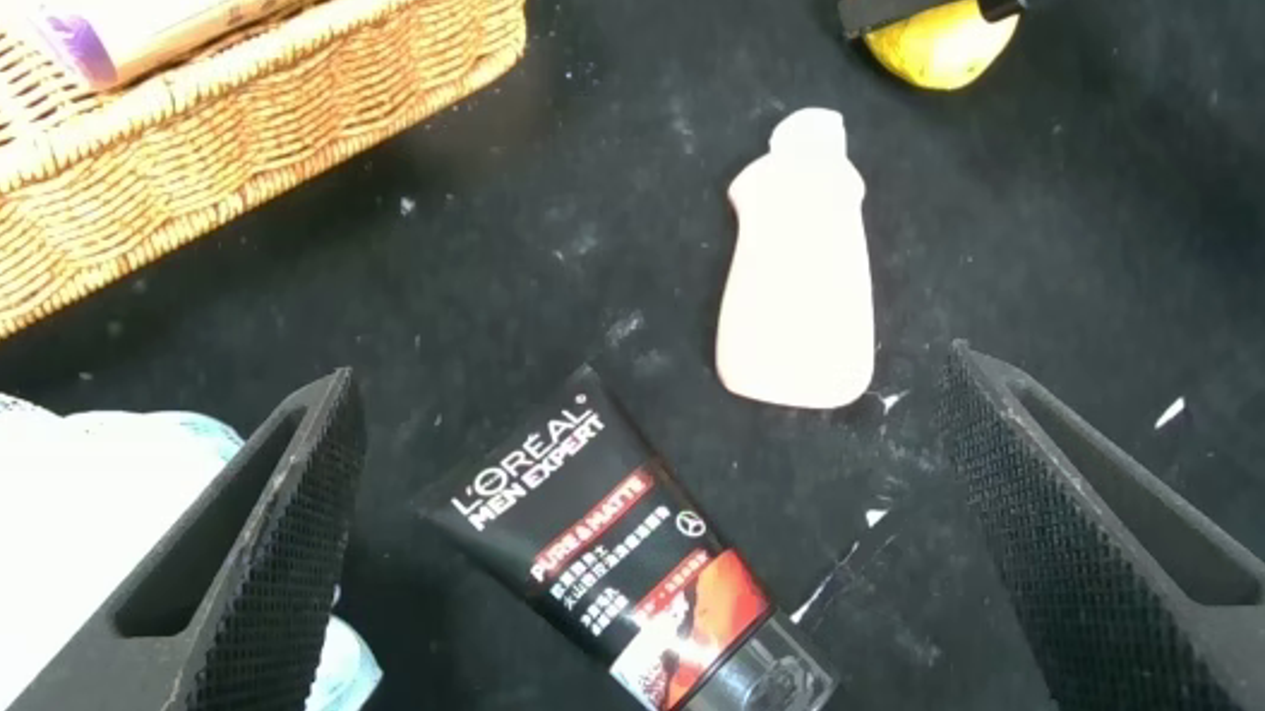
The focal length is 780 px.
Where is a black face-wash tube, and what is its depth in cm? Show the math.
Location: (567, 510)
Edge pixels: (577, 644), (715, 533)
Apparent size = sqrt((715 - 577)**2 + (644 - 533)**2) = 177 px
Real size ~ 5.2 cm
Distance = focal length * real size / apparent size = 780 * 5.2 / 177 = 22.9 cm
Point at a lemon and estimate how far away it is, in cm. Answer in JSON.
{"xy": [934, 49], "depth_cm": 31.0}
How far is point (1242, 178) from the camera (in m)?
0.366
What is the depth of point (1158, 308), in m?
0.333
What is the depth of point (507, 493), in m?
0.243
